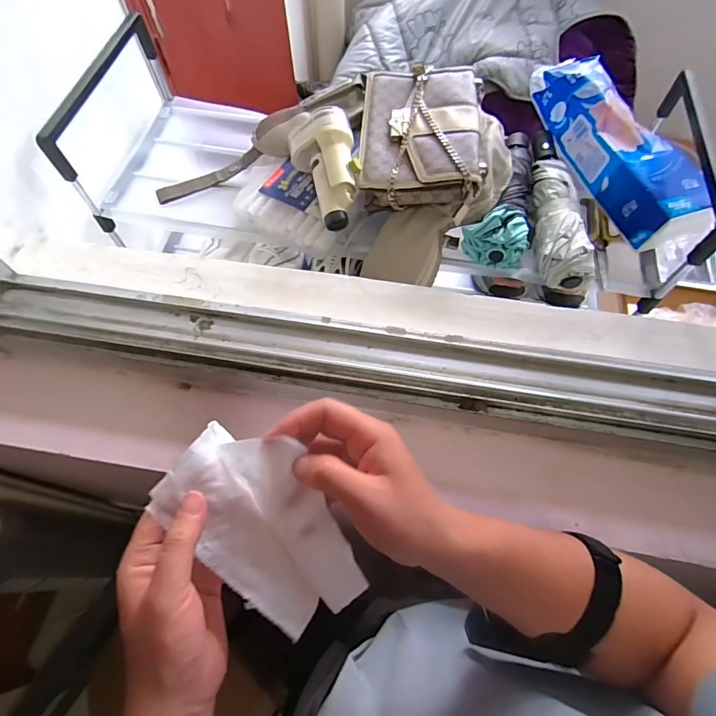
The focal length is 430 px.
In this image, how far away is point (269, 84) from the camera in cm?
122.2

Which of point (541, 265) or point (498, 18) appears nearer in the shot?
point (541, 265)

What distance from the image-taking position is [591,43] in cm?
148.2

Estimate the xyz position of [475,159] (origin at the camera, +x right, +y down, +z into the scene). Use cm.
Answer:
(14.8, -25.2, 54.3)

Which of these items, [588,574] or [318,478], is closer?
[318,478]

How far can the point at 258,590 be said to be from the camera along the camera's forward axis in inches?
10.83

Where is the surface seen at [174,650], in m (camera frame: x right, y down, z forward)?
(-0.101, 0.162, 0.237)

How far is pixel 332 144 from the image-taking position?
22.22 inches

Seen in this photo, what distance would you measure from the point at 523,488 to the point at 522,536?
0.145 metres

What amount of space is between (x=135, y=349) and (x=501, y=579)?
0.414 metres

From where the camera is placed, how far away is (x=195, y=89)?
89.6cm

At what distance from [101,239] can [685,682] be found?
80.9 centimetres

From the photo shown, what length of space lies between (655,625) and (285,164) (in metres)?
0.655

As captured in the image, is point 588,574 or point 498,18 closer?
point 588,574

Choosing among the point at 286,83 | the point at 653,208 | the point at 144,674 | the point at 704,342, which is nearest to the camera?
the point at 144,674

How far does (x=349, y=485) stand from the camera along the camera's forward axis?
24.8 centimetres

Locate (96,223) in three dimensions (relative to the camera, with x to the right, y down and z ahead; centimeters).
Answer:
(-39.3, -20.2, 64.5)

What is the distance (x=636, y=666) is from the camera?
28.4 centimetres

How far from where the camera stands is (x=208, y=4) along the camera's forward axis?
887mm

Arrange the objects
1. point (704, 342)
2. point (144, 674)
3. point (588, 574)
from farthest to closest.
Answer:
point (704, 342)
point (588, 574)
point (144, 674)

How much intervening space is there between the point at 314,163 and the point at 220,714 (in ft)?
3.236

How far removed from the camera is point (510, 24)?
1421 mm

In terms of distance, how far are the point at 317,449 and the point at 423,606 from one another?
22.8 centimetres
